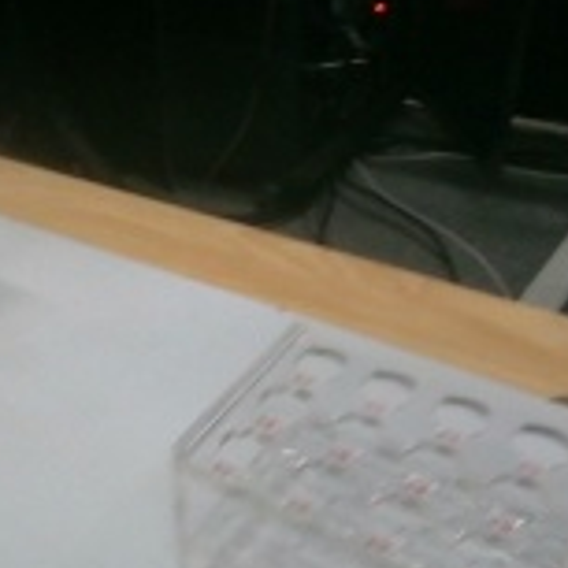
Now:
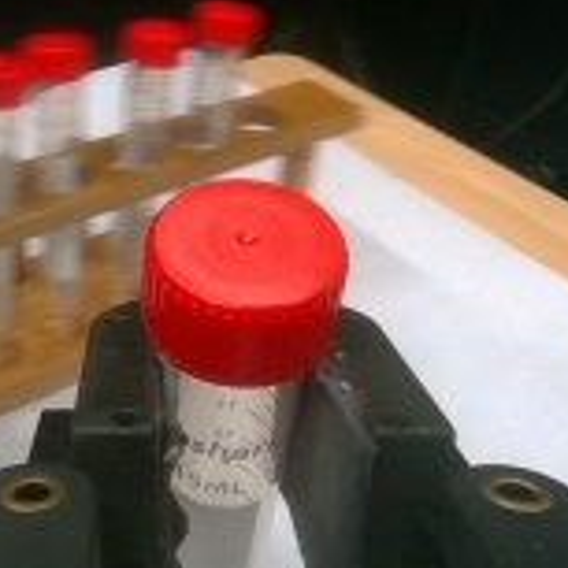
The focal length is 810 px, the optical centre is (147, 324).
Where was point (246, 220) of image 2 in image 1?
moved
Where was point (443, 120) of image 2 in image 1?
[167, 166]
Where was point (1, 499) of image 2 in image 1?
on the gripper
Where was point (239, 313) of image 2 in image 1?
moved
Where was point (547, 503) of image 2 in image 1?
on the gripper
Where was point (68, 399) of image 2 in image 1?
out of view
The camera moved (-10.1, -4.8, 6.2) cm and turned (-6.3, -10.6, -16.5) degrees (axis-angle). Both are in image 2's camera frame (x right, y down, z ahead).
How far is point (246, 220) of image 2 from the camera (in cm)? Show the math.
Same point in image 1: it moved, so can't triangulate
Estimated depth ≈ 7.3 cm
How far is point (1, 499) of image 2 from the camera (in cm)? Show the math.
Same point in image 1: it moves with the camera, so can't triangulate
Estimated depth ≈ 6.6 cm
